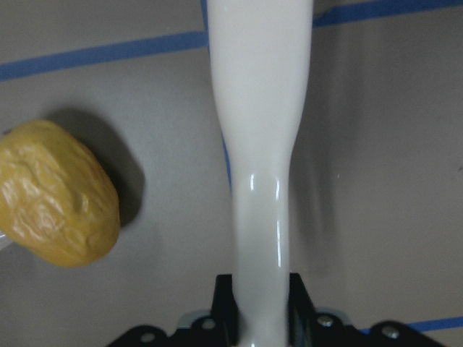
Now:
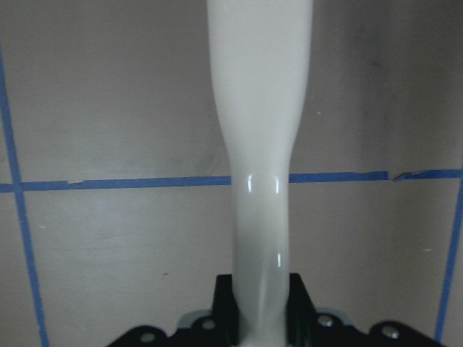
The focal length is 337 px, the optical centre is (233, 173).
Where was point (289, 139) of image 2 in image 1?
moved
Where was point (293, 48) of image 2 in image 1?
moved
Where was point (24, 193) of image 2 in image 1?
hidden
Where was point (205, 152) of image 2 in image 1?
out of view
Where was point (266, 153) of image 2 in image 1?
moved
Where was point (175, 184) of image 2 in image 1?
out of view
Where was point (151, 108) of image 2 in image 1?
out of view
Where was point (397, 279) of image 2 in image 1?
out of view
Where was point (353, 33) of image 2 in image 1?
out of view
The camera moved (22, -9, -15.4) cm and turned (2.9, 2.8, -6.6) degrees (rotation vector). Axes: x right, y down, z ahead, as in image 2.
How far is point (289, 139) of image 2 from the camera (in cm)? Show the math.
Same point in image 1: it moved, so can't triangulate
Estimated depth ≈ 13.9 cm
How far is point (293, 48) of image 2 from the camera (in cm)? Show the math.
Same point in image 1: it moved, so can't triangulate
Estimated depth ≈ 13.2 cm
